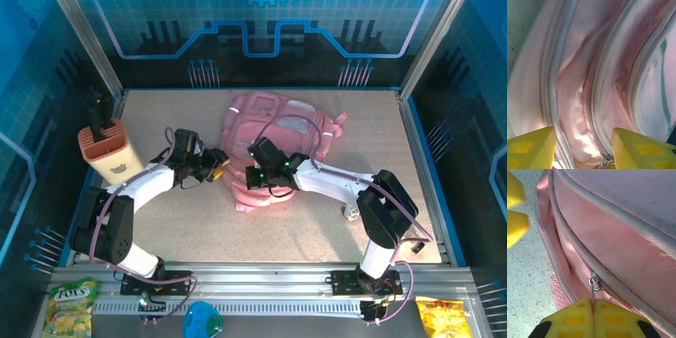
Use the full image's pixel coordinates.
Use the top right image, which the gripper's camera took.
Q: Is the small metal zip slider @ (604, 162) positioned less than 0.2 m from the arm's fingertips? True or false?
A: True.
